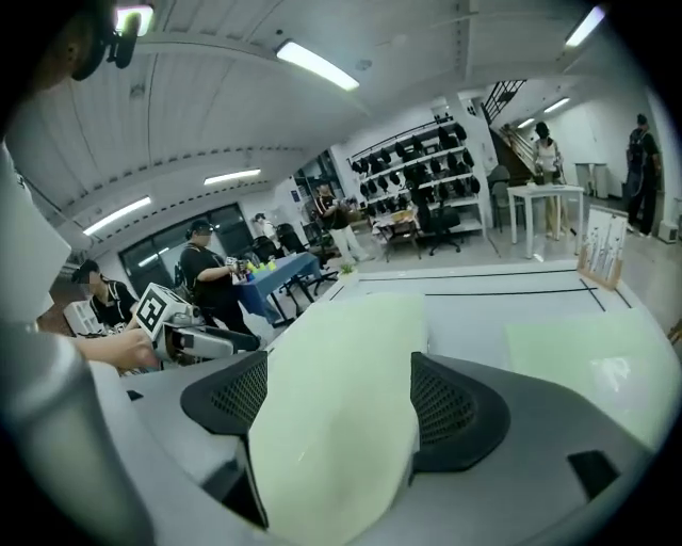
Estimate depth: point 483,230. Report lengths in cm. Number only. 205.3
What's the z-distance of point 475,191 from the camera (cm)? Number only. 181.8
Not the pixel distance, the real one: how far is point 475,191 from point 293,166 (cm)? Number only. 430.4
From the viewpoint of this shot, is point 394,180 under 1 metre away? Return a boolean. False
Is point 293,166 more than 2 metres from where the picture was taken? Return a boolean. True
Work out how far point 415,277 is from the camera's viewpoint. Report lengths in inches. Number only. 16.3
